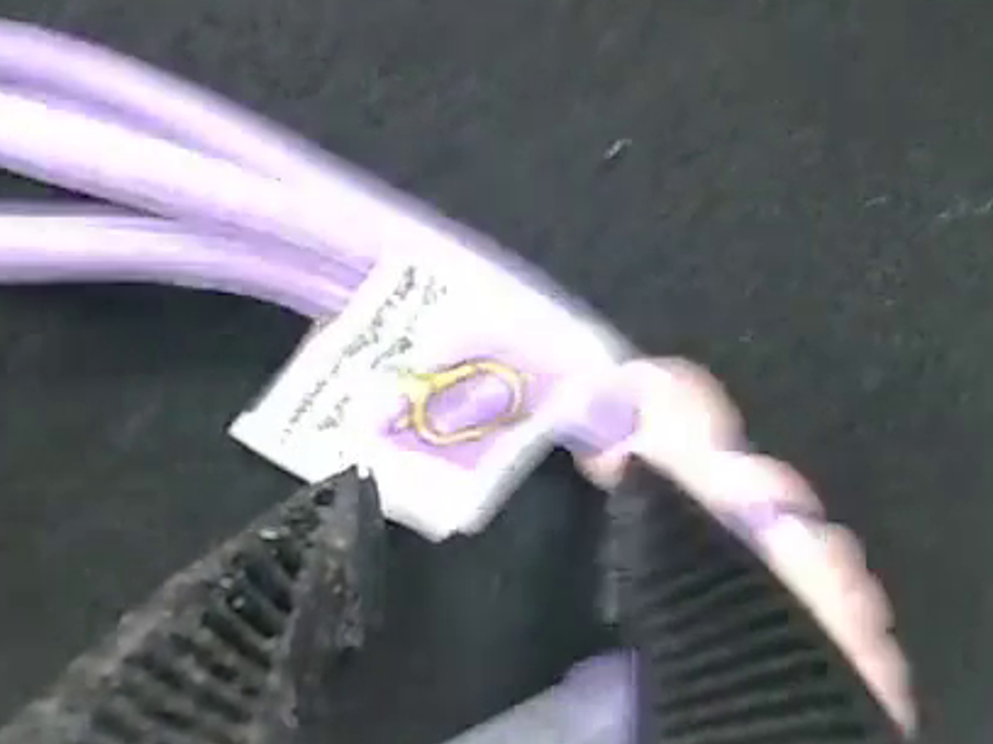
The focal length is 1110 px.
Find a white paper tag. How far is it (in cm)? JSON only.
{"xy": [435, 386], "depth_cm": 12.6}
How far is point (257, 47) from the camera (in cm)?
12.3
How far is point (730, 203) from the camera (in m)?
0.14
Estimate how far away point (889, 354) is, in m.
0.14
